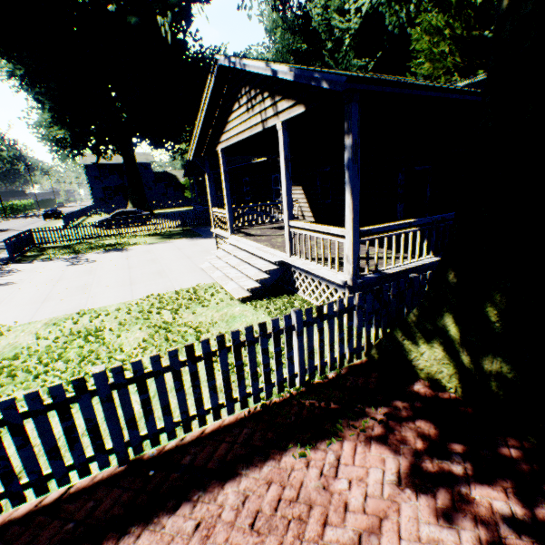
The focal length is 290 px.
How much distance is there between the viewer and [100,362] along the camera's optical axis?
5.70 metres

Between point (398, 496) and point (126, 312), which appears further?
point (126, 312)

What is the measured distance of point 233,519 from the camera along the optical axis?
2857 millimetres

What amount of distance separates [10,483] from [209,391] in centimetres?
208

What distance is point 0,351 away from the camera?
6423 millimetres

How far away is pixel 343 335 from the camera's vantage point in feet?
15.4

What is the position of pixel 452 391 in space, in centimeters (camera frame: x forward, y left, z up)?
(414, -259, -170)

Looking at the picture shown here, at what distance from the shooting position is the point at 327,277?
637cm

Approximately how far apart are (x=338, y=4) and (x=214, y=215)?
36674 millimetres

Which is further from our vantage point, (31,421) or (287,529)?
(31,421)

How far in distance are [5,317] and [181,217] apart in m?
16.0

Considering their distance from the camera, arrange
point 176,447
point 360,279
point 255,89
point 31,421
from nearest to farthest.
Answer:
point 176,447
point 31,421
point 360,279
point 255,89

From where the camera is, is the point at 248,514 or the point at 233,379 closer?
the point at 248,514

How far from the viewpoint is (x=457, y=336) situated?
3.89 metres

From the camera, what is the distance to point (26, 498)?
3122mm

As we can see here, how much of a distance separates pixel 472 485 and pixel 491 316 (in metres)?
1.81

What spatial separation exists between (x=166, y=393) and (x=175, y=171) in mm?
60905

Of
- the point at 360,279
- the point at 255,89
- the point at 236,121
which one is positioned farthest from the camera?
the point at 236,121

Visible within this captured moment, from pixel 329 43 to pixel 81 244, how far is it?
130 ft

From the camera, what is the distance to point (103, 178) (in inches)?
1945

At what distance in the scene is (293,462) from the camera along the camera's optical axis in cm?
336

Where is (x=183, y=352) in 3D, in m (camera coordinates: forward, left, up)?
(5.80, 1.75, -1.57)

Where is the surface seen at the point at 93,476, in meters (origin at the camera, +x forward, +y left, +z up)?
(3.41, 2.05, -2.34)
